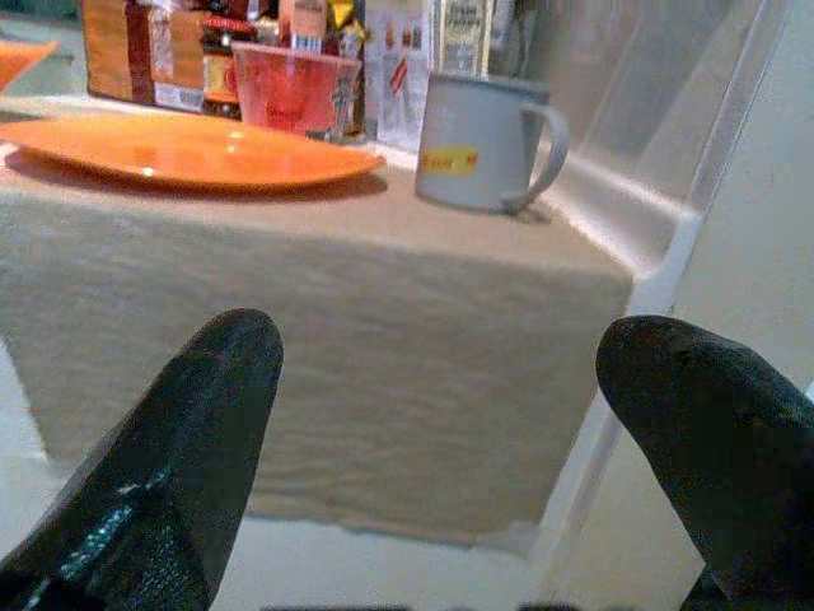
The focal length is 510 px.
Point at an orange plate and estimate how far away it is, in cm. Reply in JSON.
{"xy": [18, 56], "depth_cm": 35.5}
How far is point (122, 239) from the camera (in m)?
0.251
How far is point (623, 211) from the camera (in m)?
0.307
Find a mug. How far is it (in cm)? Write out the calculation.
Pixel: (481, 130)
Opposite edges: (421, 135), (566, 154)
Apparent size = √((566 - 421)² + (154 - 135)²) = 146 px
True size ≈ 9.7 cm
Distance = focal length × true size / apparent size = 510 × 9.7 / 146 = 33.9 cm
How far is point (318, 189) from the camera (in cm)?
33.3
